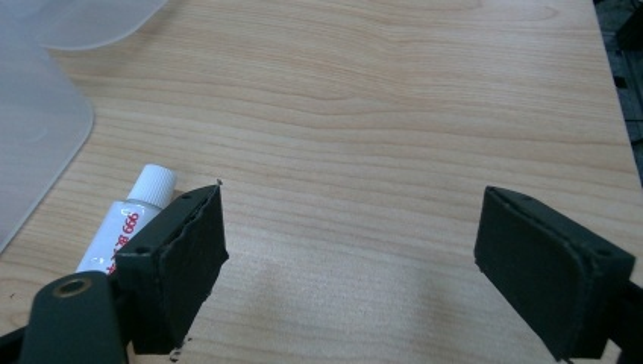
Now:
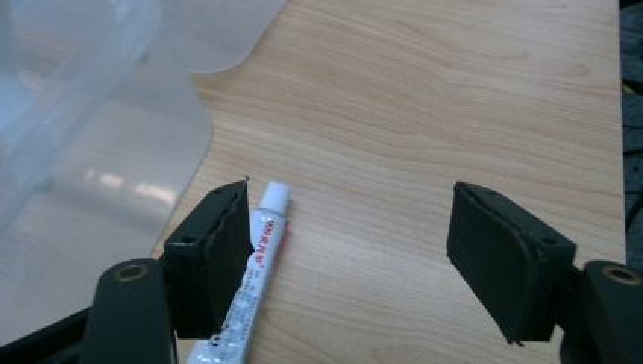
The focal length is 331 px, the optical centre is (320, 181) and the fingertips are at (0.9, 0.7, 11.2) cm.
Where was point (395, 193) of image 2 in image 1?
[325, 170]
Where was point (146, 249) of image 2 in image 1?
out of view
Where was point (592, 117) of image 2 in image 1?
[571, 59]
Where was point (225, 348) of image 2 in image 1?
out of view
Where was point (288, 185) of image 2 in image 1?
[178, 172]
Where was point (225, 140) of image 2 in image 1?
[109, 129]
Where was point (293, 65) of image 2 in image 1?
[202, 41]
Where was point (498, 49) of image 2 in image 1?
[446, 1]
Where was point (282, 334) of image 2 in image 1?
out of view
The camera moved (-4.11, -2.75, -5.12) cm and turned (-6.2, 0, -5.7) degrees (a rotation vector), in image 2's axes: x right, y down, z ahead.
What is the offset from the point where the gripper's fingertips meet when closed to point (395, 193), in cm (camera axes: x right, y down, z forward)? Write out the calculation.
In image 1: (325, 170)
Lens distortion: small
With the camera's turn undone = (325, 170) rotated by (6.2, 0, 5.7) degrees = (328, 134)
Disparity in x = 328 - 395 = -67 px
Pixels from centre = 328 - 320 = 8 px
Depth = (focal length · move right - pixels from centre · move ahead) / disparity = (331 · (-4.11) - 8 · (-5.12)) / (-67) = (-1360.41 - (-40.96)) / (-67) = -1319.45 / (-67) = 19.7 cm
Right of the camera = (x - centre x) · depth / focal length = (395 - 320) · 19.7 / 331 = 4.5 cm
Down from the camera = (y - centre y) · depth / focal length = (193 - 181) · 19.7 / 331 = 0.7 cm
Offset = (right, down, depth) - fingertips = (4.5, 0.7, 19.7) - (0.9, 0.7, 11.2) = (3.6, 0.0, 8.5) cm
If I closed now, would that point be between the fingertips? no
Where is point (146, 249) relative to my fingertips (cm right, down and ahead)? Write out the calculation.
In image 1: out of view, so can't triangulate
Estimated depth ≈ 18.2 cm
Right of the camera = (x - centre x) · depth / focal length = (146 - 320) · 18.2 / 331 = -9.6 cm
Down from the camera = (y - centre y) · depth / focal length = (249 - 181) · 18.2 / 331 = 3.7 cm
Offset = (right, down, depth) - fingertips = (-9.6, 3.7, 18.2) - (0.9, 0.7, 11.2) = (-10.5, 3.0, 7.0) cm
If I closed now, would that point be between the fingertips? no
